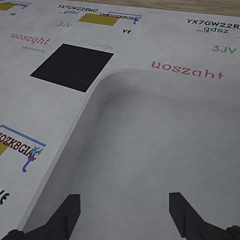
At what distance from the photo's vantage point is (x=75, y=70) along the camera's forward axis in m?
0.286

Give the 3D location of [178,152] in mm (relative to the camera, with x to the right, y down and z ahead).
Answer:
(67, 37, 181)

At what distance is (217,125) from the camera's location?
19.3cm

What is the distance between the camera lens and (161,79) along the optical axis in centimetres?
20.1

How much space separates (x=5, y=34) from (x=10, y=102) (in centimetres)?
23.7

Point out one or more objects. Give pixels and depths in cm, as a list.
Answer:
- tray [166, 152]: 18.2 cm

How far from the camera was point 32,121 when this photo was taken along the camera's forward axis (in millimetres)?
234

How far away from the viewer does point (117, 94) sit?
0.239 m

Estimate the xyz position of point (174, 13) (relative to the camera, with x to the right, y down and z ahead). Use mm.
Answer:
(123, -239, 355)

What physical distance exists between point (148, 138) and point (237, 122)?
11.0cm

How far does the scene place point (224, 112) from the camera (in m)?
0.201

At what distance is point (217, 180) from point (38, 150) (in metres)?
0.210

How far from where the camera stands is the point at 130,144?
193 millimetres

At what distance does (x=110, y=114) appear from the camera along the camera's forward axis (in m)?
0.221
